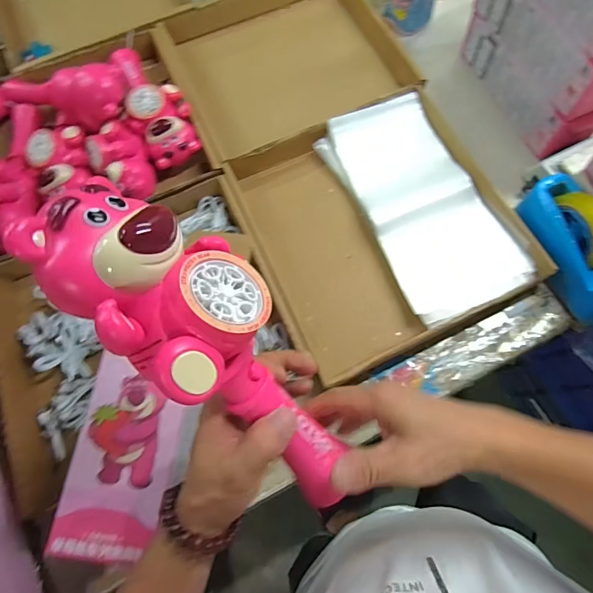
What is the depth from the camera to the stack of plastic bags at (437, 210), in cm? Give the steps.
Edge pixels: (364, 107), (483, 304)
Physical span across the view: about 36.7 cm
Apparent span = sqrt((483 - 364)^2 + (304 - 107)^2) = 230 px
Focal length: about 410 px
Depth = focal length * physical span / apparent span = 410 * 36.7 / 230 = 65.4 cm
